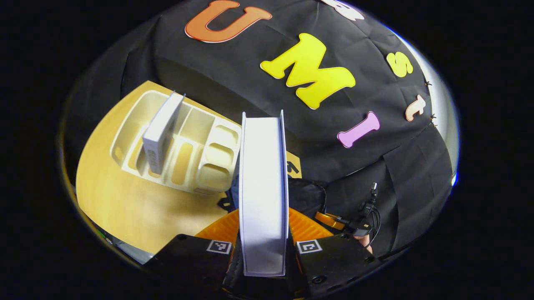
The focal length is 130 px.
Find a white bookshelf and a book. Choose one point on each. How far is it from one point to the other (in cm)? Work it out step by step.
White bookshelf: pixel (208, 160), depth ≈ 34.0 cm
Book: pixel (263, 187), depth ≈ 10.6 cm
Offset in the image plane ≈ 15.4 cm
Depth offset = 34.0 − 10.6 = 23.4 cm
Distance = √(offset in the image plane² + depth offset²) = √(15.4² + 23.4²) = 28.0 cm
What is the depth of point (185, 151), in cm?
43.0
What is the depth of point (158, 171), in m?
0.297
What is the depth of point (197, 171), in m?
0.312
